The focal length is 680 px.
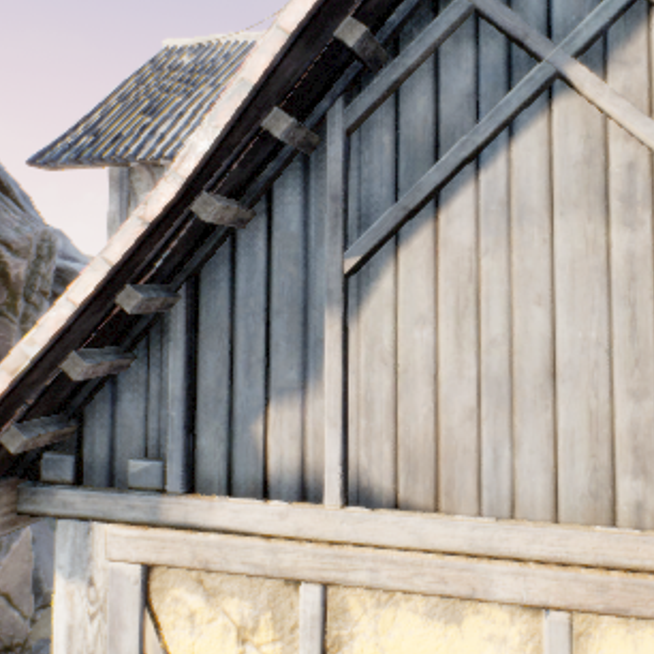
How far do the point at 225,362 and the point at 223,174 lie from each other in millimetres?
750

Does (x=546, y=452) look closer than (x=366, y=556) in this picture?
Yes

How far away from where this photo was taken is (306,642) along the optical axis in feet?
8.59

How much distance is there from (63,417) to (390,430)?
1.35 meters

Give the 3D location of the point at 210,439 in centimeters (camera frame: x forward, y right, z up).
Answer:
(279, -44, -42)

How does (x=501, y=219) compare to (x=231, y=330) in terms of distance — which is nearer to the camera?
(x=501, y=219)

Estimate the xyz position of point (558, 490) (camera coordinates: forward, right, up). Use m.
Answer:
(2.35, 0.80, -0.55)

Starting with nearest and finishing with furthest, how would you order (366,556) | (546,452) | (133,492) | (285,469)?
(546,452)
(366,556)
(285,469)
(133,492)

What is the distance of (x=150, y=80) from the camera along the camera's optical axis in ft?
38.9

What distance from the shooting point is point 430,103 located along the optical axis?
7.97ft

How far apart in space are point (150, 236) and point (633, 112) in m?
1.71

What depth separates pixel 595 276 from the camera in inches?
89.4

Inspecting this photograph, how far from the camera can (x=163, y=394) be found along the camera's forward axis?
2.85 metres

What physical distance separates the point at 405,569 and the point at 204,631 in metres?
0.86

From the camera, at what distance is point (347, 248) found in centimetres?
255

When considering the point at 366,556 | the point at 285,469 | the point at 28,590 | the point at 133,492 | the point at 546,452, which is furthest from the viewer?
the point at 28,590

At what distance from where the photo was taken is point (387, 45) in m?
2.47

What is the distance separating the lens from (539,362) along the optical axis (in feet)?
7.70

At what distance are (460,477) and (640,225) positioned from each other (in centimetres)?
108

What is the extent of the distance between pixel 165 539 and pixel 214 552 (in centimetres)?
21

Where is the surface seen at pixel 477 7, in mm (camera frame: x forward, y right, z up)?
(2315, 547, 1158)

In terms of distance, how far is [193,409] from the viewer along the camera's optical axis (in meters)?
2.81

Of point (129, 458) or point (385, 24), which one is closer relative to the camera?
point (385, 24)
